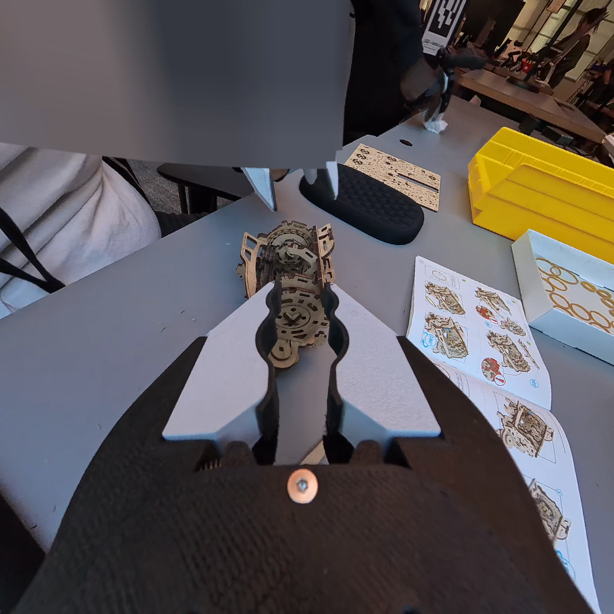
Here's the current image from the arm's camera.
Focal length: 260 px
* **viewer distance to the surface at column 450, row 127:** 86.2 centimeters
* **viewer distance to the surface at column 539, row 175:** 35.4 centimeters
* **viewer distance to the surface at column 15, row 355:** 16.6 centimeters
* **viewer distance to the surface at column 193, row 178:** 51.5 centimeters
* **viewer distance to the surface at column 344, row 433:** 7.7 centimeters
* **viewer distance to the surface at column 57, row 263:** 23.1 centimeters
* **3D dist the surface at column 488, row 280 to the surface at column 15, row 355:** 47.0 centimeters
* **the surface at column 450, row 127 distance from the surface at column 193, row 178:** 85.9 centimeters
